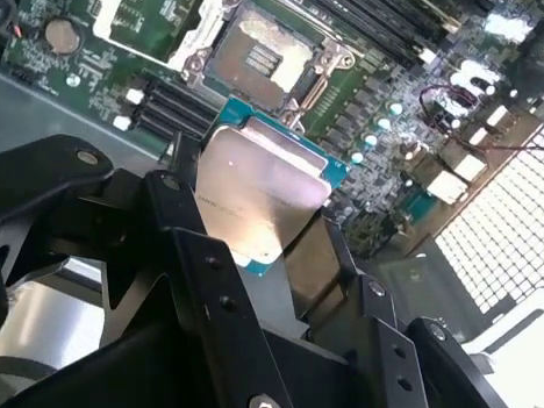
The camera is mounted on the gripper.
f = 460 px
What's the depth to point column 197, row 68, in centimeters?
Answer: Close to 28.7 centimeters.
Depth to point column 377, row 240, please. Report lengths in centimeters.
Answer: About 37.0 centimeters from the camera.
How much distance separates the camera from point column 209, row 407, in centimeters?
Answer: About 6.2 centimeters from the camera.
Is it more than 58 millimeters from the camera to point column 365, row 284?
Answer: Yep
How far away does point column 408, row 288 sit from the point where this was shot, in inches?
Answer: 11.7 inches or so.
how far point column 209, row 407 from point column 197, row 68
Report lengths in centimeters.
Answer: I'd say 25.6 centimeters.
